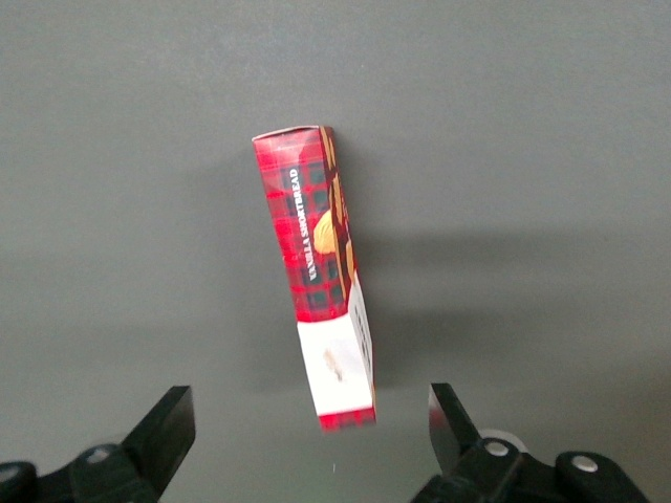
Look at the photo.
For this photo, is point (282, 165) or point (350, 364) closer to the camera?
point (282, 165)

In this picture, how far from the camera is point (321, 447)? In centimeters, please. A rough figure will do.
around 42 centimeters

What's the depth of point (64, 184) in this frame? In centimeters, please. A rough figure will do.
around 35 centimeters

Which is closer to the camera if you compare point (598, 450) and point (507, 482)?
point (507, 482)

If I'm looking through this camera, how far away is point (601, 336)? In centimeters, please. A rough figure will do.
around 38 centimeters

